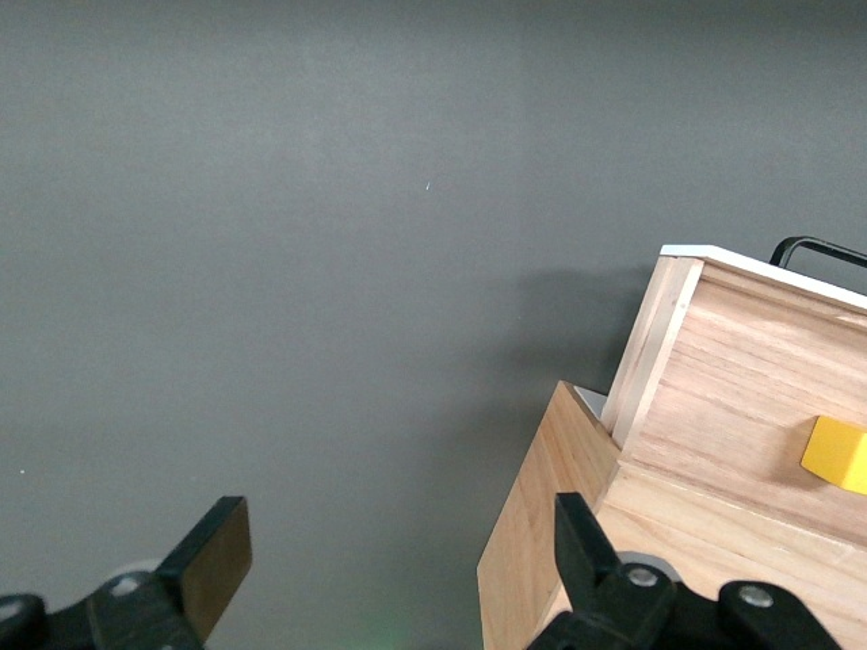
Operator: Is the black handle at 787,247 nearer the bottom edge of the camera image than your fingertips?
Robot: No.
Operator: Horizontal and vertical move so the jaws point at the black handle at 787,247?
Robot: Right 28.3 centimetres, then up 10.6 centimetres.
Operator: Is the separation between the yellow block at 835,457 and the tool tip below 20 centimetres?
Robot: No.
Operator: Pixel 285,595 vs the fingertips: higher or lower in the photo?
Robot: Lower.
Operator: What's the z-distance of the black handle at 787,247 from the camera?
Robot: 40.7 centimetres.
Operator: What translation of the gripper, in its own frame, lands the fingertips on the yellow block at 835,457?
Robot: Right 33.6 centimetres, then down 6.4 centimetres, then forward 25.8 centimetres.
